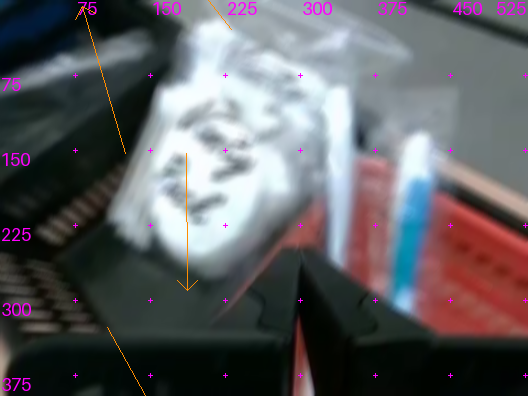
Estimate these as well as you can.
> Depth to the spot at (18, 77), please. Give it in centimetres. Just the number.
21.6
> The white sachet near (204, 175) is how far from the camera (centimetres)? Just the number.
14.4
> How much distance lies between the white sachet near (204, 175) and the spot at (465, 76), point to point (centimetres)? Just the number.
151.1
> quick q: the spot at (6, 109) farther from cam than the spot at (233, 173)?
Yes
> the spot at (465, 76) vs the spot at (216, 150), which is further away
spot at (465, 76)
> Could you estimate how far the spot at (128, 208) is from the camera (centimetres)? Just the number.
17.0
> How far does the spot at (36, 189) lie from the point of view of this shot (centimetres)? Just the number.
16.1
